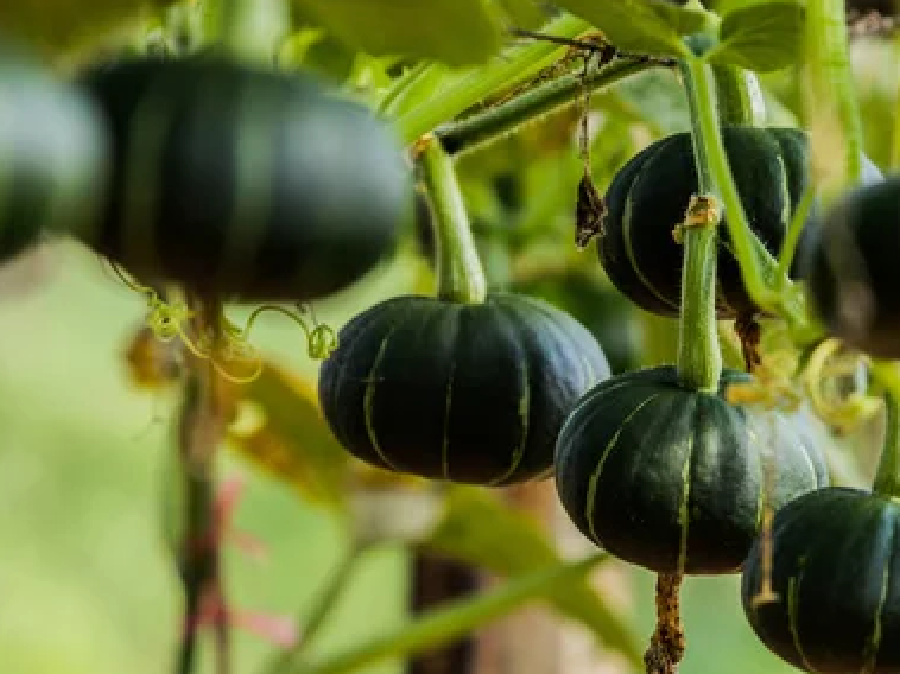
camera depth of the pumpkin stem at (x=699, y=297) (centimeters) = 94.8
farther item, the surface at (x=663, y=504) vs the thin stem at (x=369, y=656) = thin stem at (x=369, y=656)
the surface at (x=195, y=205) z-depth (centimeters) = 72.7
